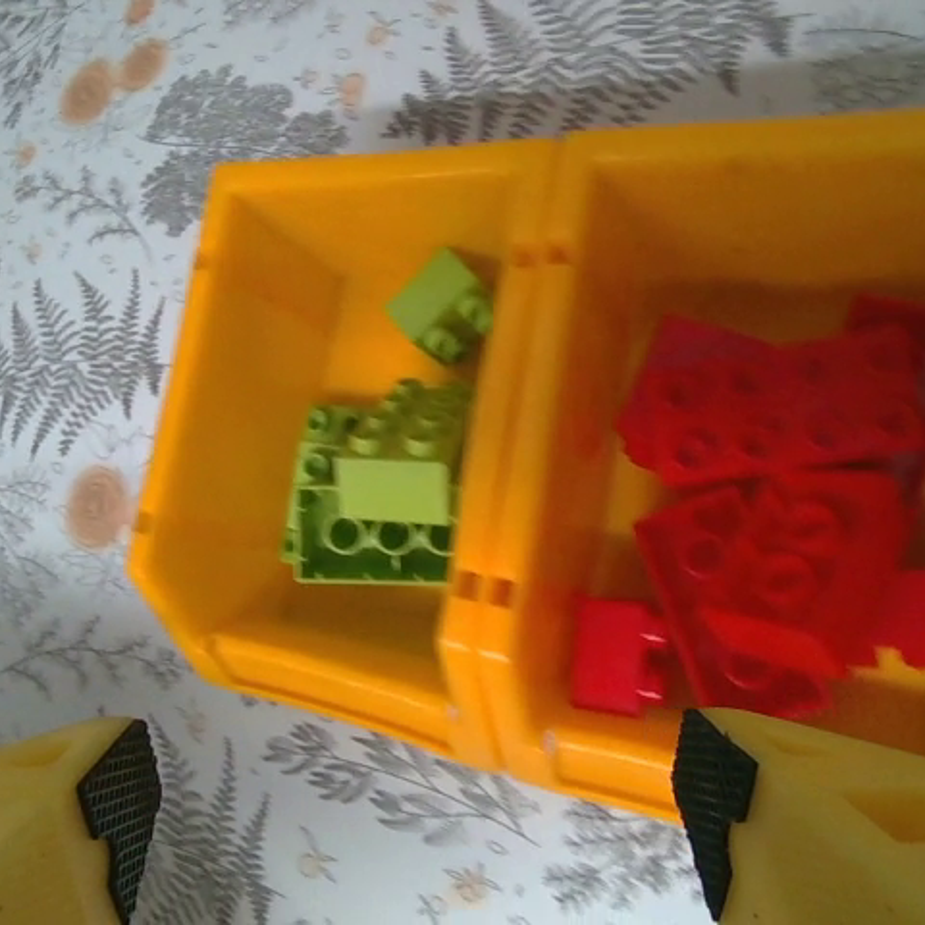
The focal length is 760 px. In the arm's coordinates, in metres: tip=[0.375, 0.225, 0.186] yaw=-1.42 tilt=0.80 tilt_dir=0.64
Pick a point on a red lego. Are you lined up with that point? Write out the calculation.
Red lego: at (621, 636)
Where the gripper would land if lowered straight down: (623, 690)
Gap right in the picture ≈ 0.000 m
Gap up in the picture ≈ 0.015 m
Picture right, in the arm's axes = (cos(yaw), sin(yaw)) = (cos(-1.42), sin(-1.42)) = (0.150, -0.989)
Picture up, in the arm's axes = (-sin(yaw), cos(yaw)) = (0.989, 0.150)
Move = gap right × picture right + gap up × picture up = 0.000 × (0.150, -0.989) + 0.015 × (0.989, 0.150) = (0.015, 0.002) m
Target = tip + move = (0.375, 0.225) + (0.015, 0.002) = (0.390, 0.227) m
Distance to move = √(0.015² + 0.002²) = 0.015 m
Lined up (within 0.02 m)? 0.015 < 0.02, so yes
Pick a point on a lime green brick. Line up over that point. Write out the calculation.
Lime green brick: at (442, 309)
Where the gripper would land if lowered straight down: (623, 690)
Gap right in the picture ≈ -0.050 m
Gap up in the picture ≈ 0.126 m
Picture right, in the arm's axes = (cos(yaw), sin(yaw)) = (cos(-1.42), sin(-1.42)) = (0.150, -0.989)
Picture up, in the arm's axes = (-sin(yaw), cos(yaw)) = (0.989, 0.150)
Move = gap right × picture right + gap up × picture up = -0.050 × (0.150, -0.989) + 0.126 × (0.989, 0.150) = (0.117, 0.068) m
Target = tip + move = (0.375, 0.225) + (0.117, 0.068) = (0.492, 0.293) m
Distance to move = √(0.117² + 0.068²) = 0.135 m
Lined up before moving (within 0.02 m)? 0.135 ≥ 0.02, so no
